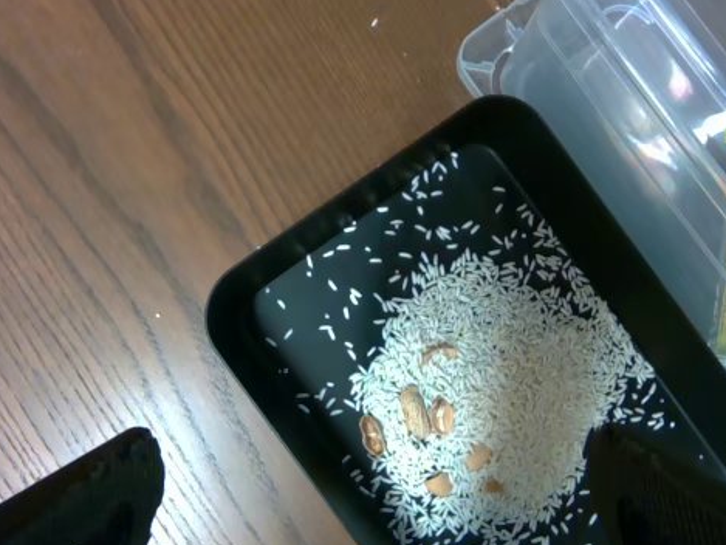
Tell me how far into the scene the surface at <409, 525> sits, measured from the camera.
25.5 centimetres.
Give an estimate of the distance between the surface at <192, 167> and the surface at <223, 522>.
18.0 centimetres.
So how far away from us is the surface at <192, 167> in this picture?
26.4 centimetres.
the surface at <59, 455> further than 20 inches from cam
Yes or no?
No.
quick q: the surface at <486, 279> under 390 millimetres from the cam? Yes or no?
Yes.
